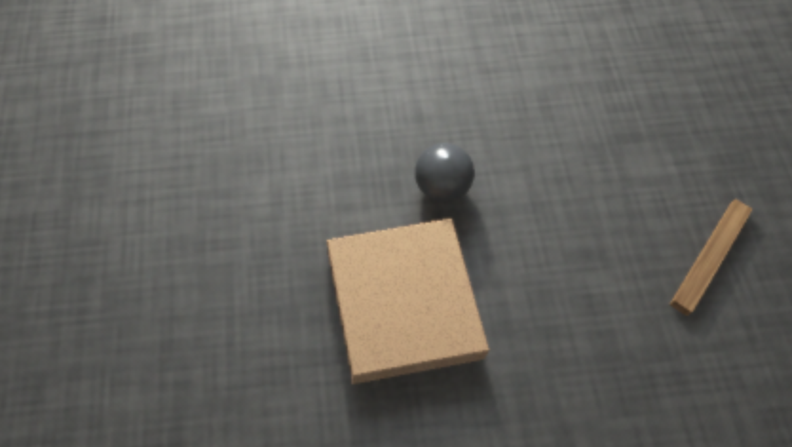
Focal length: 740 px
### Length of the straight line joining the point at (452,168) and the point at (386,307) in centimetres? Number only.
9.9

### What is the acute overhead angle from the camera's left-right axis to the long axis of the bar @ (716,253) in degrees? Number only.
53

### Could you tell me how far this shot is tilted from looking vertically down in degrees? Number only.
25

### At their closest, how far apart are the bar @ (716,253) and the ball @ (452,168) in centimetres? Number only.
14.3

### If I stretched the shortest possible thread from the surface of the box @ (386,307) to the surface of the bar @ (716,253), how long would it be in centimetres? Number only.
12.5

